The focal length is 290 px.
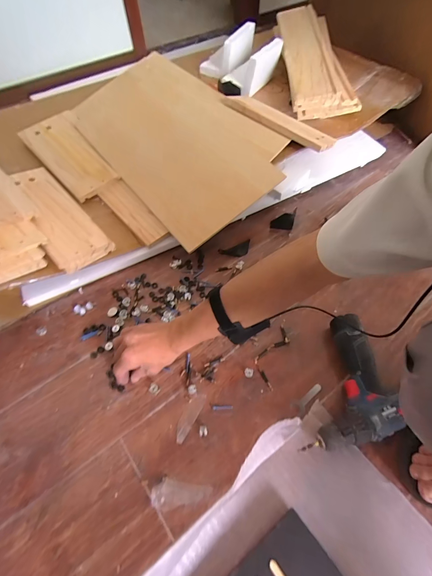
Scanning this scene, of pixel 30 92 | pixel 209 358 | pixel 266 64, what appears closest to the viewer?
pixel 209 358

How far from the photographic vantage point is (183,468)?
442 millimetres

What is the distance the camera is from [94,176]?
0.681 metres

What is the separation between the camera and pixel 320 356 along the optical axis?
53.2 cm

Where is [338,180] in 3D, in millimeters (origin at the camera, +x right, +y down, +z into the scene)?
(334, -291, 777)

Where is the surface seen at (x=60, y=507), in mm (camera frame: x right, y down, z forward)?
(-228, 321, 419)

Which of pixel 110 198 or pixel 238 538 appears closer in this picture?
pixel 238 538

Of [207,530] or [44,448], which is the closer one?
[207,530]

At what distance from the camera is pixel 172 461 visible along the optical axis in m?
0.448

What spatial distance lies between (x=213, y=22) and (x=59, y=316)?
5.396 ft

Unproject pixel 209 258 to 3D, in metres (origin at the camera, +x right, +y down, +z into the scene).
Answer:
(-0.015, -0.068, 0.658)

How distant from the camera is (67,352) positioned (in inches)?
21.52

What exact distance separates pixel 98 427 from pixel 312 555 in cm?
35.1

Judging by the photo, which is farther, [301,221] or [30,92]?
[30,92]

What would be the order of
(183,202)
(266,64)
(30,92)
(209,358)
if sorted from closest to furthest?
(209,358) < (183,202) < (266,64) < (30,92)

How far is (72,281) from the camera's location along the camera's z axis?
60.9cm

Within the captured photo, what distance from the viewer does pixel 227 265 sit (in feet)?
2.124

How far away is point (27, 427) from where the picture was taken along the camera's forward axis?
0.478 meters

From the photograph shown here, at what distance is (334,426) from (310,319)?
0.660 ft

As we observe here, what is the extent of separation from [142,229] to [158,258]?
0.074 meters

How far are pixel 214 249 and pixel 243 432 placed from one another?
0.383 m

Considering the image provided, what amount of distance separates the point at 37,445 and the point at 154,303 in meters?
0.306

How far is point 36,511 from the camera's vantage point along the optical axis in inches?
16.45
